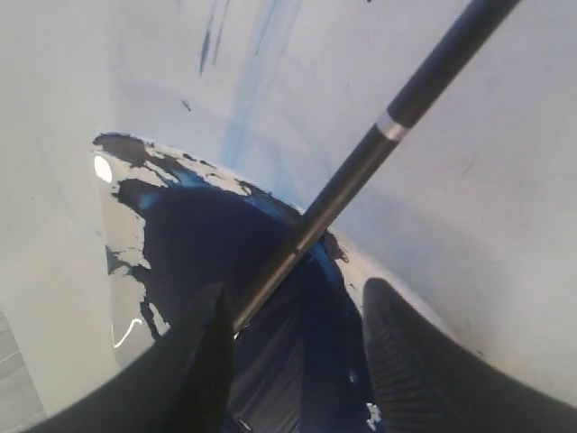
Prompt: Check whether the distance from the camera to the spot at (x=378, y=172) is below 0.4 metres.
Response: yes

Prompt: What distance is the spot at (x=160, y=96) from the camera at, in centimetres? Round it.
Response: 24 centimetres

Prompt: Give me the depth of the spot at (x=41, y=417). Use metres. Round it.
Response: 0.88 metres

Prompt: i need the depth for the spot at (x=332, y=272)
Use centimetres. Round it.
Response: 21 centimetres

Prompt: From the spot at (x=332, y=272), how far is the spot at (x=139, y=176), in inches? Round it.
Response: 5 inches

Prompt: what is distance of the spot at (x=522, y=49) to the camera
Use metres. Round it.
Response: 0.13 metres

